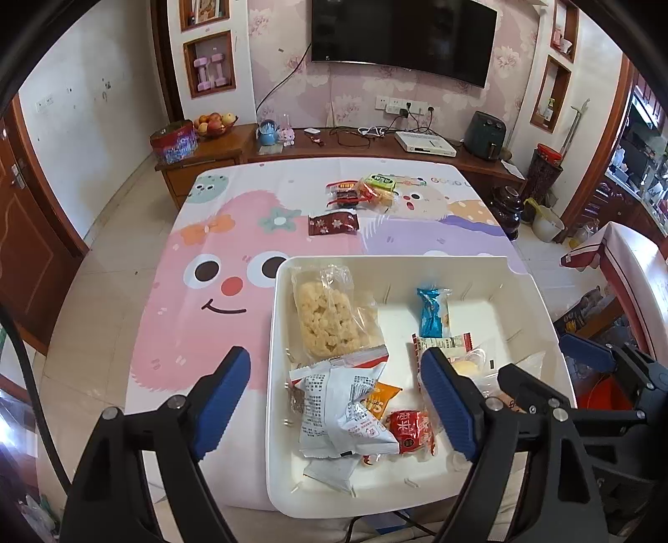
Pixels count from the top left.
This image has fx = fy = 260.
[request] Work out how far the dark red packet at column 334, row 224 is from the camera's viewpoint. (in inches) Roughly is fine. Digits only.
[reply] 16
[request] Depth of the white bin at column 523, row 279 from the viewer? (in inches) Roughly is fine. Digits only.
[reply] 11
[request] depth of the cartoon cloth at column 201, row 293
(in inches) Roughly is fine. Digits only.
[reply] 14
[request] Quick one: depth of the white bag at column 338, row 414? (in inches) Roughly is fine. Digits only.
[reply] 7
[request] what is distance between the white bin at column 523, row 279 and the rice-puff bar at column 328, row 313
(in inches) Roughly is fine. Digits only.
[reply] 10
[request] nearer the camera? the wooden sideboard at column 376, row 146 or the spot at column 329, row 361
[reply] spot at column 329, row 361
[request] Does the fruit bowl at column 215, row 123 sit beyond the 17 in mark from the camera? Write 1 for yes and 0 for no.
[reply] 1
[request] Give the depth of the blue packet at column 434, row 311 relative to the camera. (in inches) Roughly is fine. Digits only.
[reply] 12
